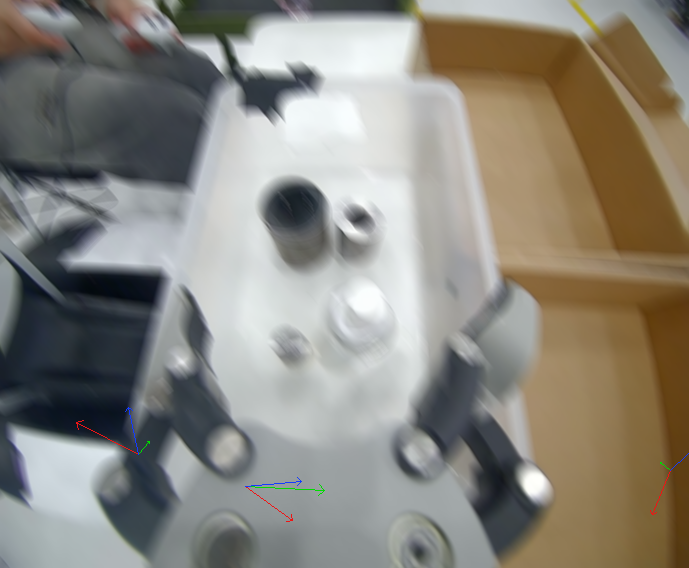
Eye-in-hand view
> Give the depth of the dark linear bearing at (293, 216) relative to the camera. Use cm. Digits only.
23.2
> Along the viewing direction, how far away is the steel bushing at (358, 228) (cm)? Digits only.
21.0
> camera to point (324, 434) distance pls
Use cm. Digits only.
20.6
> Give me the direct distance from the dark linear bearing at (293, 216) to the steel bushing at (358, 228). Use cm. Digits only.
6.3
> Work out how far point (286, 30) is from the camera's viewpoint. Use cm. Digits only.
39.1
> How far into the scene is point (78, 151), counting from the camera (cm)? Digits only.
43.3
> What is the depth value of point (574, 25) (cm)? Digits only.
150.2
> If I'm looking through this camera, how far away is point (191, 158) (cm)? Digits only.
53.1
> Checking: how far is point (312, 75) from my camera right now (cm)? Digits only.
19.7
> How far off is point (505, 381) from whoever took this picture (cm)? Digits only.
8.1
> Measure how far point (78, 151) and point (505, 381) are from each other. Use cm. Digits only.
68.1
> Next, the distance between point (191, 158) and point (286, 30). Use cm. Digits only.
30.4
